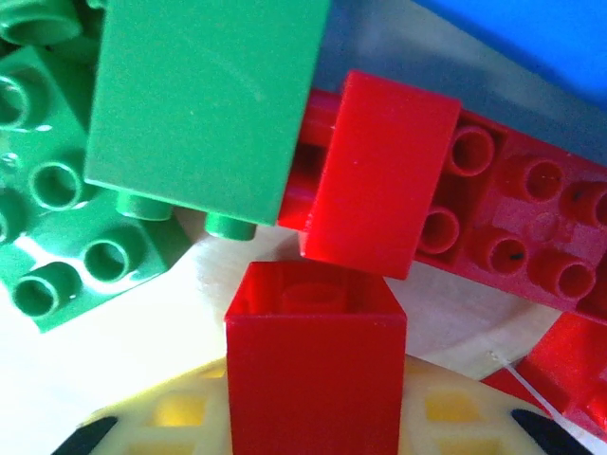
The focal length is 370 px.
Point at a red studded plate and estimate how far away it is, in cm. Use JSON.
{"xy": [517, 237], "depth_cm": 7.3}
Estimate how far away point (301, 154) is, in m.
0.064
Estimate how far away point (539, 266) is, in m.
0.077
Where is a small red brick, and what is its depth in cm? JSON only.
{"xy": [313, 360], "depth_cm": 6.1}
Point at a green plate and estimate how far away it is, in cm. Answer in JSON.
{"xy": [57, 246], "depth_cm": 7.2}
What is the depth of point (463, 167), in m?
0.071
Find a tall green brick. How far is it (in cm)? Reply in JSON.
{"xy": [204, 104], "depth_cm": 5.7}
